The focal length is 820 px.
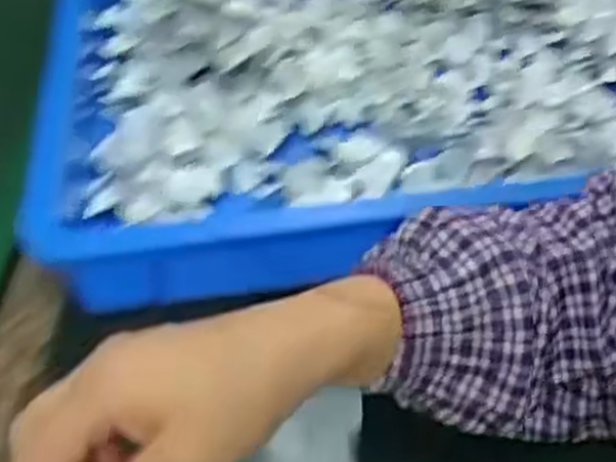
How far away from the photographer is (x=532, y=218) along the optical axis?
1.378 ft

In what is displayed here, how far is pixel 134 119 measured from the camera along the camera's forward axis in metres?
0.590

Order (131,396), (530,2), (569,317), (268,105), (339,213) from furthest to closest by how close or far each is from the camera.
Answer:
(530,2) > (268,105) > (339,213) > (569,317) > (131,396)

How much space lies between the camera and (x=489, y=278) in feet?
1.213

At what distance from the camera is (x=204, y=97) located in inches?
24.50

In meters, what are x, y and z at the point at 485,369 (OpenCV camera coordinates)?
(0.081, 0.062, 0.374)

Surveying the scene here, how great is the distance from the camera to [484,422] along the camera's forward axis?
391 millimetres

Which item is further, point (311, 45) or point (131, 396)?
point (311, 45)

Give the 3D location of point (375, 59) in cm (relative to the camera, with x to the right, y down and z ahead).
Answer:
(5.6, -14.4, 67.5)

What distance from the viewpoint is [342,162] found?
599mm

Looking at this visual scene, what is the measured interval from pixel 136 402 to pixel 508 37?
524mm

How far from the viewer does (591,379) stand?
405mm

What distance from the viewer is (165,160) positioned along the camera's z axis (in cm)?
58.7

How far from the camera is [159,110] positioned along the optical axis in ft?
1.975

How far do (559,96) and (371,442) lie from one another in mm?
317

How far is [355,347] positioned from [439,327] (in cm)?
4.1

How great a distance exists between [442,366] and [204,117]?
31.1 cm

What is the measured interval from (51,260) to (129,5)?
0.305 m

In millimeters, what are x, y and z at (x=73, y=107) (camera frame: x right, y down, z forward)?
(-180, -97, 647)

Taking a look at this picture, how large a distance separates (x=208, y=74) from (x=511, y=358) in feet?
1.215

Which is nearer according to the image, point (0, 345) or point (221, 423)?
point (221, 423)

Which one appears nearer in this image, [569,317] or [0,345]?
[569,317]

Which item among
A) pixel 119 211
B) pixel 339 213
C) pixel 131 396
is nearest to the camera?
pixel 131 396
